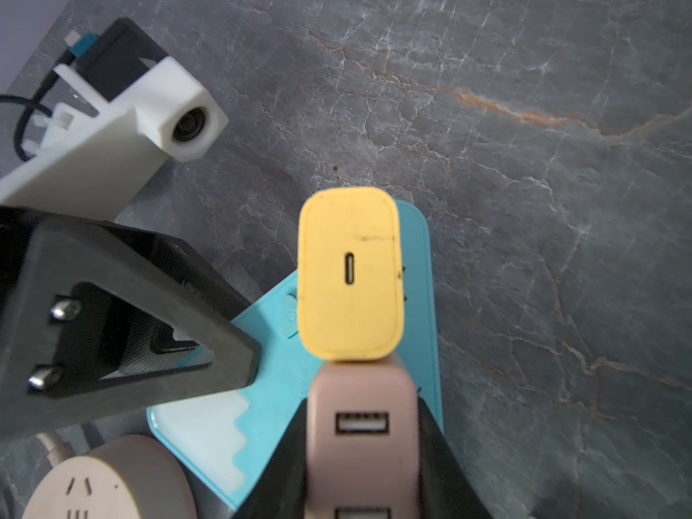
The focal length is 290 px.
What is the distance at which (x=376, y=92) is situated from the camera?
16.4 centimetres

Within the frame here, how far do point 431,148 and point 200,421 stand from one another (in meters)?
0.156

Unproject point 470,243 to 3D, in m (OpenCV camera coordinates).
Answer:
(0.059, -0.007, 0.135)

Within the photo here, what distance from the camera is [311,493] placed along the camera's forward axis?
0.068 meters

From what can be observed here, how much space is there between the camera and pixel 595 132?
124 mm

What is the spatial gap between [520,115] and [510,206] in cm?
4.3

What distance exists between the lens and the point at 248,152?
18.9 cm

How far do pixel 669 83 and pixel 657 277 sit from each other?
0.258ft

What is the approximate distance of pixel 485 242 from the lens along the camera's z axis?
133 millimetres

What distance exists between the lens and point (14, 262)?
10.2cm

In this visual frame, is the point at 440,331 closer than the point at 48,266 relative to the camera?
No

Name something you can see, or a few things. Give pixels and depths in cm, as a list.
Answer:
- yellow plug (350, 273): 7.3 cm

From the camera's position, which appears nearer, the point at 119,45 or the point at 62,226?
the point at 62,226

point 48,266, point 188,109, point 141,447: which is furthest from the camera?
point 141,447

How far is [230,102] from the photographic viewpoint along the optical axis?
0.661ft

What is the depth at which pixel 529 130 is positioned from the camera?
0.134 metres

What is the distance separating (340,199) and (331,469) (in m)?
0.060

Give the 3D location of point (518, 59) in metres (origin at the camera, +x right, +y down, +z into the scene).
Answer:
(0.086, -0.093, 0.140)
